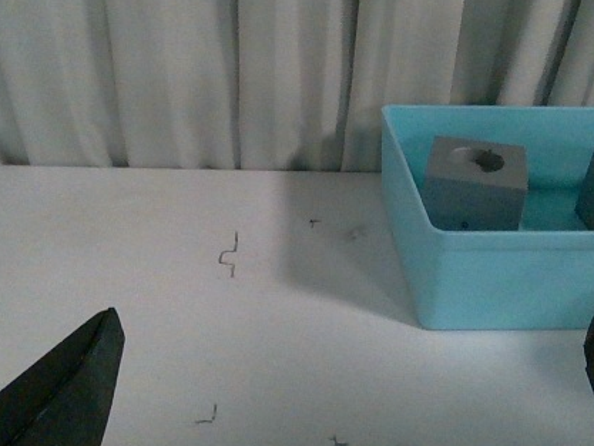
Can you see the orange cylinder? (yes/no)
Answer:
No
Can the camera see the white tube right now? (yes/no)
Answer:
No
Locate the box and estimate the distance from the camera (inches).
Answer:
(520, 274), 16.8 inches
